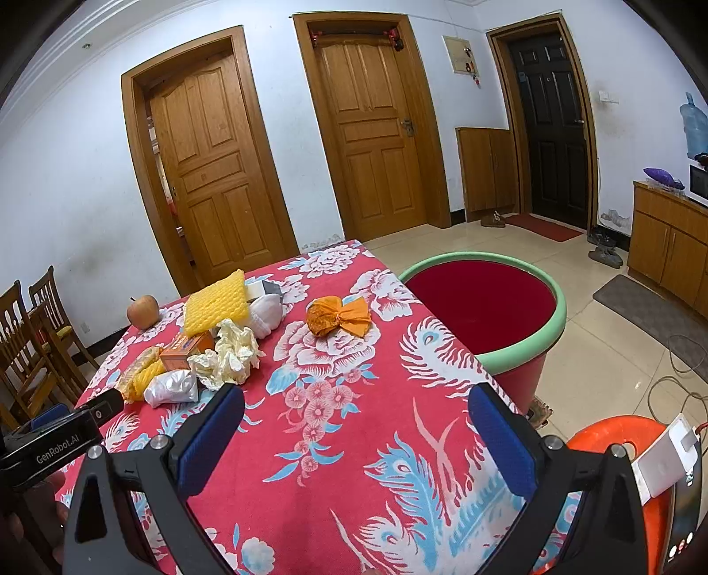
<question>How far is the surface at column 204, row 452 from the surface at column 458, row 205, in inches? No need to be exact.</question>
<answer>around 100 in</answer>
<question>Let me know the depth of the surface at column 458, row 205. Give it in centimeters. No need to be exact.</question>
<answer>around 221 cm</answer>
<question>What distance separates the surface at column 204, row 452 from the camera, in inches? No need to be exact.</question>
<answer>around 3 in</answer>
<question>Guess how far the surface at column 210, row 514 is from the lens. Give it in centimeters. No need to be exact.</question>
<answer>around 12 cm</answer>
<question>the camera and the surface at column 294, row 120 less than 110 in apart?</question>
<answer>yes</answer>
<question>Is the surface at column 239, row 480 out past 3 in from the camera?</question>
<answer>yes</answer>
